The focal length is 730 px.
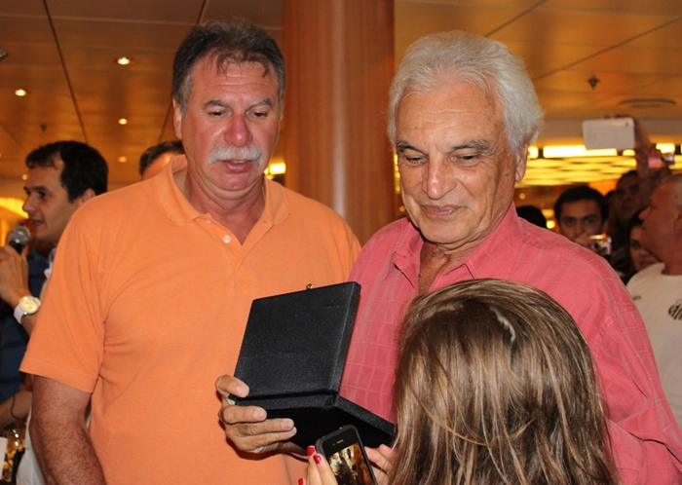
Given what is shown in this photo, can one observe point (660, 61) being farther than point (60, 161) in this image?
Yes

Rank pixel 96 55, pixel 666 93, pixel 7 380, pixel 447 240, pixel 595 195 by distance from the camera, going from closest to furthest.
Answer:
pixel 447 240
pixel 7 380
pixel 595 195
pixel 96 55
pixel 666 93

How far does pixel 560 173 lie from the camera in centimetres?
1388

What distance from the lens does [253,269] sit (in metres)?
1.89

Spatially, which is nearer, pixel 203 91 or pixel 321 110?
pixel 203 91

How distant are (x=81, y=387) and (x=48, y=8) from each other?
477 cm

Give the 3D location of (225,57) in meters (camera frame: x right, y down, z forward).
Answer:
(-0.30, -0.48, 1.91)

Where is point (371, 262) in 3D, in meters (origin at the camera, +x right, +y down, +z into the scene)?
(0.08, 0.05, 1.83)

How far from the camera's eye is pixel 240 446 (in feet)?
4.94

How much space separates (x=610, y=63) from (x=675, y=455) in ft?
22.1

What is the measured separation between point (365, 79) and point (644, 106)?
704 centimetres

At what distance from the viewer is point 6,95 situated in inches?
332

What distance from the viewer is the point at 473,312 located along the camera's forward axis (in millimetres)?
1092

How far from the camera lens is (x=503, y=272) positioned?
1.49 meters

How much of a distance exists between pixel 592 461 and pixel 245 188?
3.78 ft

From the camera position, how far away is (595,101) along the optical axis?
29.9ft

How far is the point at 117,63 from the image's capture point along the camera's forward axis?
7.20 meters

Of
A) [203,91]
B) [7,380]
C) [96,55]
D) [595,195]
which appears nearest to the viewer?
[203,91]

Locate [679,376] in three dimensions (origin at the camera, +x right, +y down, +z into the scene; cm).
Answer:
(143, 57, 308)

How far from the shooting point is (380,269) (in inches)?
70.9

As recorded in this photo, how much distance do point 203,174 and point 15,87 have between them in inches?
281

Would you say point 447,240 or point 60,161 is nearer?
point 447,240

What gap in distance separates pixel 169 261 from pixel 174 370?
0.27m
